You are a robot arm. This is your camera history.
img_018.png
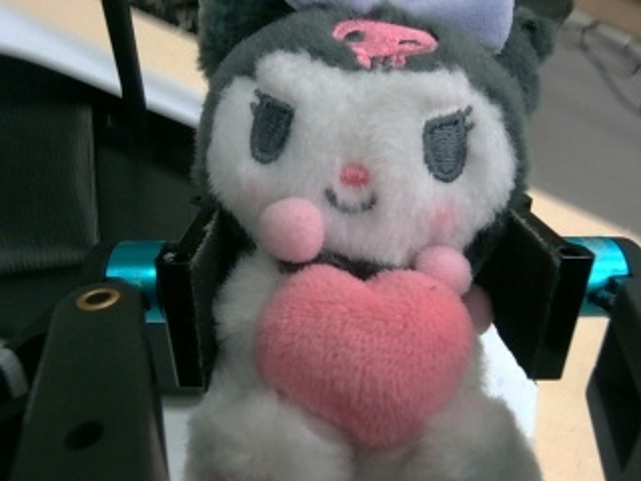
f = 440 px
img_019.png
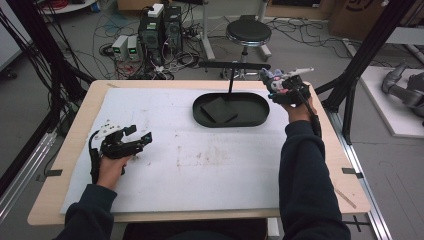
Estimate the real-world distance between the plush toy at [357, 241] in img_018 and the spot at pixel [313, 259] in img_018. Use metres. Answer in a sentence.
The 3D distance between the plush toy at [357, 241] in img_018 and the spot at pixel [313, 259] in img_018 comes to 0.009 metres.
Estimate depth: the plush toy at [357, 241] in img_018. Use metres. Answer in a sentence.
The estimated depth of the plush toy at [357, 241] in img_018 from the camera is 0.085 metres.
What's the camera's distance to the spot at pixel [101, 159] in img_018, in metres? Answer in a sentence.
The photo places the spot at pixel [101, 159] in img_018 at a depth of 0.271 metres.
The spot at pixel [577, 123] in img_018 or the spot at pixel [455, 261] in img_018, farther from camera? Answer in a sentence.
When the spot at pixel [577, 123] in img_018 and the spot at pixel [455, 261] in img_018 are compared by camera distance, the farther is the spot at pixel [577, 123] in img_018.
